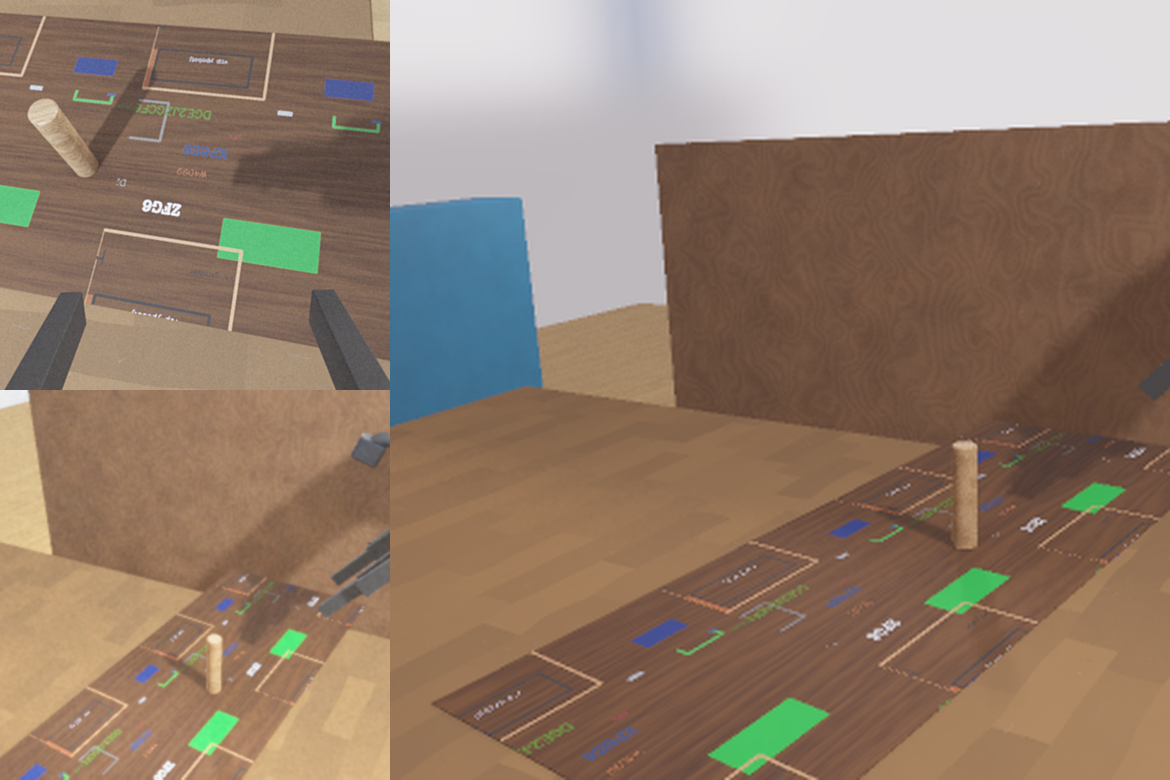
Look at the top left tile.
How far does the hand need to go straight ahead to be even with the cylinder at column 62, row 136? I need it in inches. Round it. 5
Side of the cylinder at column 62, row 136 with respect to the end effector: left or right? left
